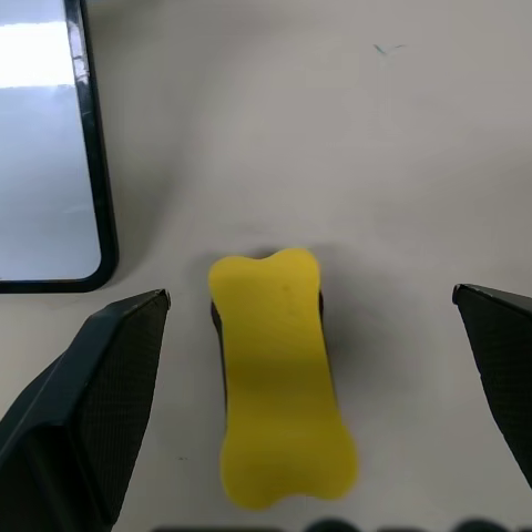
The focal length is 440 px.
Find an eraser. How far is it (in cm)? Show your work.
Position in the image: (278, 371)
Edge pixels: (261, 259), (293, 496)
Size in the image = √((293 − 261)² + (496 − 259)²) = 239 px
Real size ≈ 6.5 cm
Depth = focal length × real size / size in the image = 440 × 6.5 / 239 = 12.0 cm
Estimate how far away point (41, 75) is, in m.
0.126
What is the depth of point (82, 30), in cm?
12.4
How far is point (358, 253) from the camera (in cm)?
14.8
